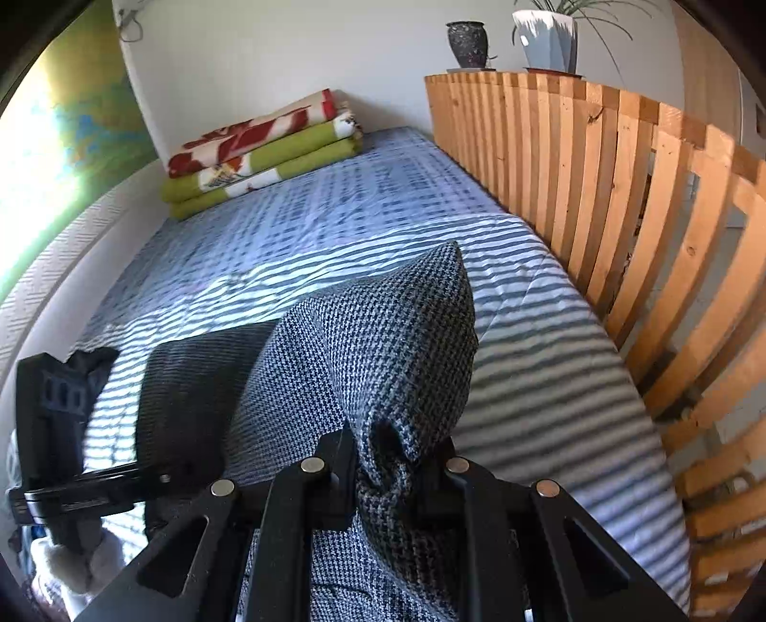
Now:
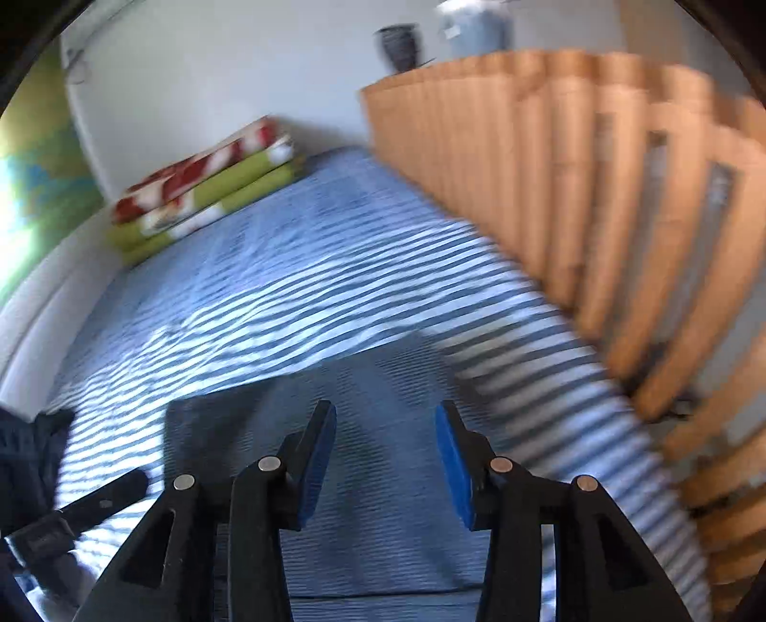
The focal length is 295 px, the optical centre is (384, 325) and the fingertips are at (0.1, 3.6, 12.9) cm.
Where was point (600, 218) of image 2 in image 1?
[637, 235]
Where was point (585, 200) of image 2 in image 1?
[627, 217]
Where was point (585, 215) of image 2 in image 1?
[625, 230]
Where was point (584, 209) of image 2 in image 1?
[625, 225]
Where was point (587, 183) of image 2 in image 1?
[631, 203]
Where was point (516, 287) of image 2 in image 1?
[559, 282]
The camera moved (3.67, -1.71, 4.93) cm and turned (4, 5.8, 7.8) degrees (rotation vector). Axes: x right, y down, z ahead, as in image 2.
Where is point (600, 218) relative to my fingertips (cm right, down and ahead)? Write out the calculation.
Match in image 1: (637, 235)
Lens distortion: too large to triangulate
Depth by eye ≈ 20.5 cm
Right of the camera ≈ 20.0 cm
Down from the camera ≈ -9.9 cm
From the fingertips = (right, down, depth) − fingertips = (20.0, -9.9, 20.5) − (0.1, 3.6, 12.9) = (19.9, -13.5, 7.6) cm
Would closing now pinch that exact spot? no
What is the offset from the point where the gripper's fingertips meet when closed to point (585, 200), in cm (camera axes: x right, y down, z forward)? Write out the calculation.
Match in image 1: (627, 217)
Lens distortion: too large to triangulate
Depth by eye ≈ 21.6 cm
Right of the camera ≈ 19.4 cm
Down from the camera ≈ -12.1 cm
From the fingertips = (right, down, depth) − fingertips = (19.4, -12.1, 21.6) − (0.1, 3.6, 12.9) = (19.3, -15.7, 8.7) cm
Would closing now pinch that exact spot? no
